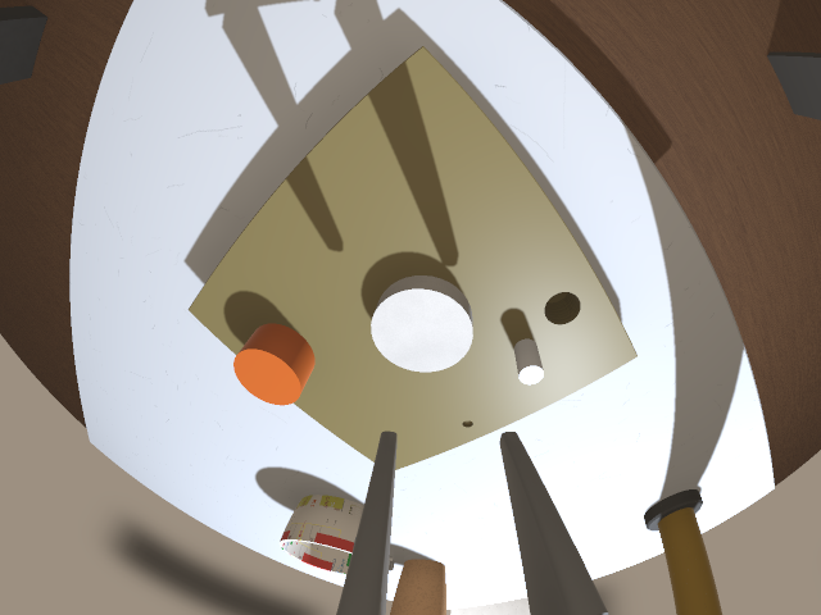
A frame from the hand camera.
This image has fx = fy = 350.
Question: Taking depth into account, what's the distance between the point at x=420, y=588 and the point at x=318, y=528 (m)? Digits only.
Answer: 0.245

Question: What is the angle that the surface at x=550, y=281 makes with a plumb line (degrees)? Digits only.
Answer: 90

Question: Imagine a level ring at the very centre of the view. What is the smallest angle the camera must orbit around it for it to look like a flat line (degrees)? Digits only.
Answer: 57

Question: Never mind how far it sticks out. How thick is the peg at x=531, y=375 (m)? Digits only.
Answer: 0.014

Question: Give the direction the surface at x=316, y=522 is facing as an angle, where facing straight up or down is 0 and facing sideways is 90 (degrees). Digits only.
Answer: 84

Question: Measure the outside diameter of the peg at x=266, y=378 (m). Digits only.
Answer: 0.046

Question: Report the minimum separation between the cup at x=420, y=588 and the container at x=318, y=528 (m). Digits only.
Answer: 0.112

